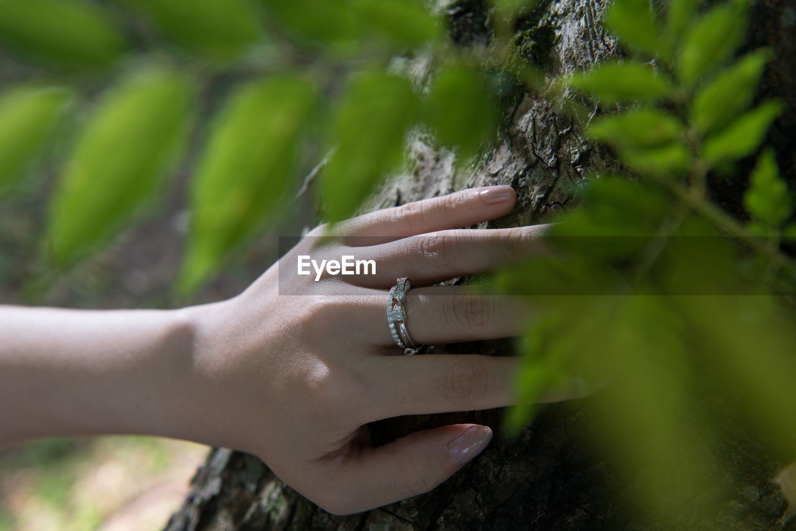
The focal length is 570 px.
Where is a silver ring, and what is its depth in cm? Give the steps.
Location: (400, 314)
Edges: (397, 280), (402, 348)
Apparent size = √((402 − 397)² + (348 − 280)²) = 68 px
True size ≈ 2.0 cm
Depth = focal length × true size / apparent size = 570 × 2.0 / 68 = 16.8 cm
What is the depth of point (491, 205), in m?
0.17
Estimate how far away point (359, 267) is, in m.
0.18
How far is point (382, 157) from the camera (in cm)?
8.0
